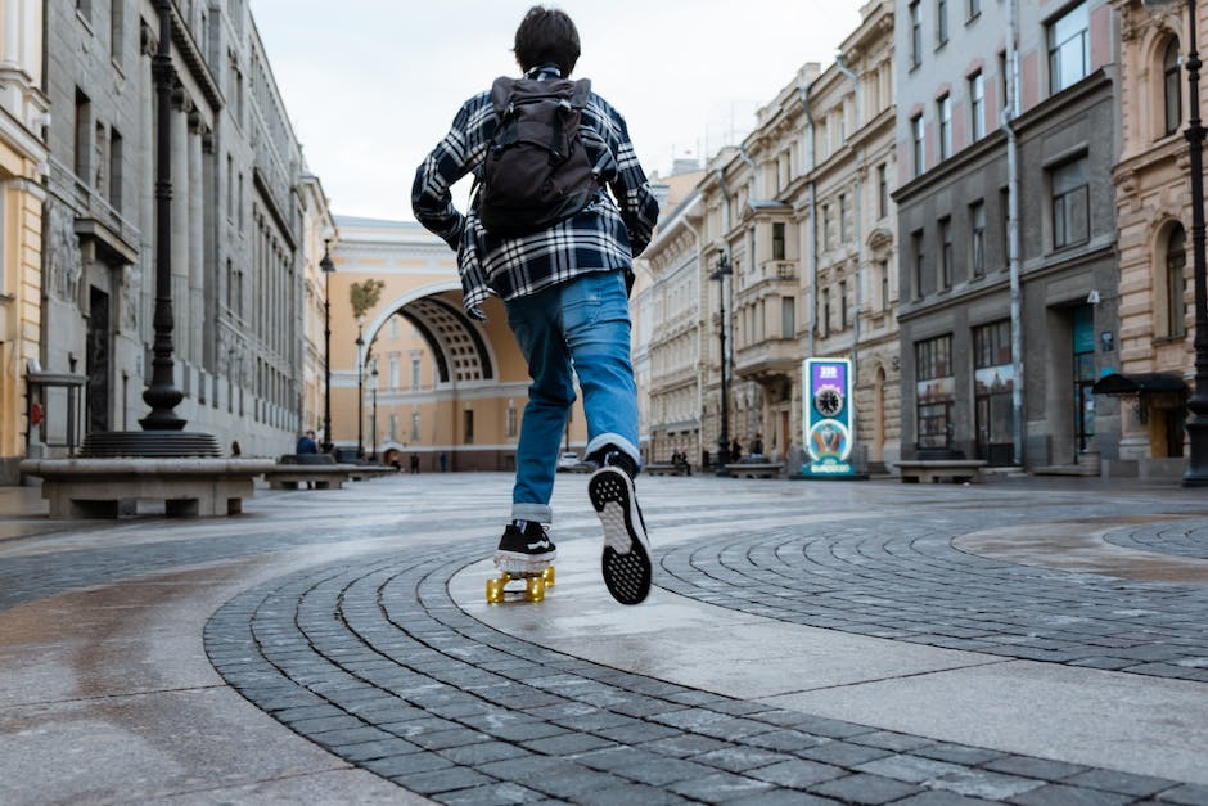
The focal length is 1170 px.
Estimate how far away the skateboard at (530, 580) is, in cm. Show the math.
Opposite edges: (485, 591), (555, 582)
Real size ≈ 24.7 cm
Size in the image = √((555 − 485)² + (591 − 582)²) = 71 px
Depth = focal length × real size ÷ size in the image = 1170 × 24.7 ÷ 71 = 407.0 cm
